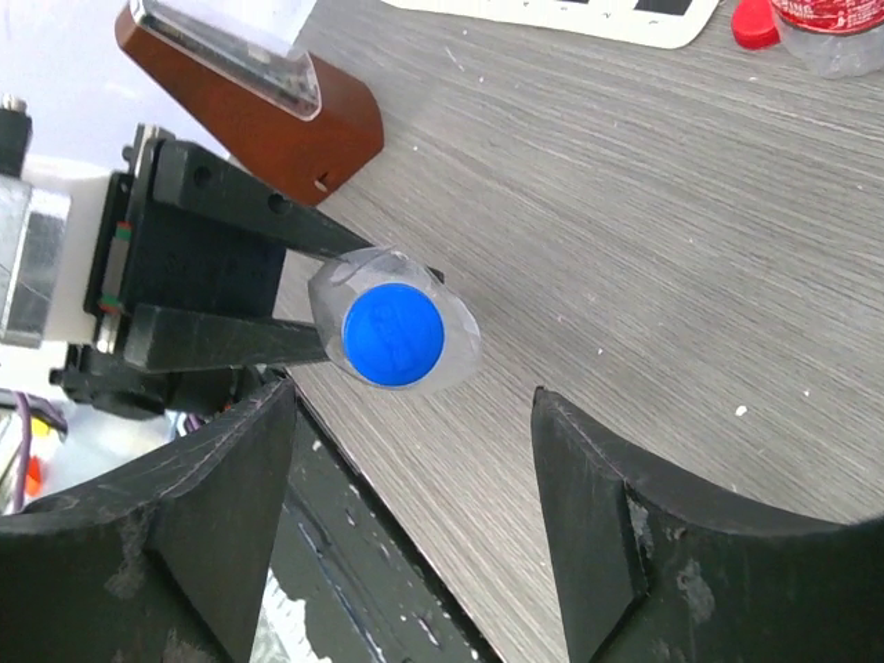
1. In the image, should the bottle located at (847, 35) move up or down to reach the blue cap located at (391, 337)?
down
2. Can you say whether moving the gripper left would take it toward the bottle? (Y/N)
N
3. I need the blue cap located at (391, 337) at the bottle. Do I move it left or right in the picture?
right
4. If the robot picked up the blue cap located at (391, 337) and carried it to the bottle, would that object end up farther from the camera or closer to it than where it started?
farther
